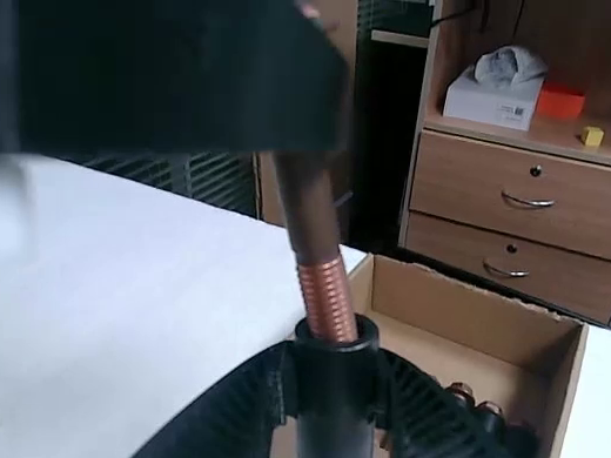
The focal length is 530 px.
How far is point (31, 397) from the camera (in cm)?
32.0
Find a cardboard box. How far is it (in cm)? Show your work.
Position in the image: (474, 100)
Edges: (447, 88), (536, 105)
Size in the image = √((536 − 447)² + (105 − 88)²) = 91 px
Actual size ≈ 18.9 cm
Depth = focal length × actual size / size in the image = 530 × 18.9 / 91 = 110.1 cm
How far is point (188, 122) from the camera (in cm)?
6.1
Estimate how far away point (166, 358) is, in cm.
35.6
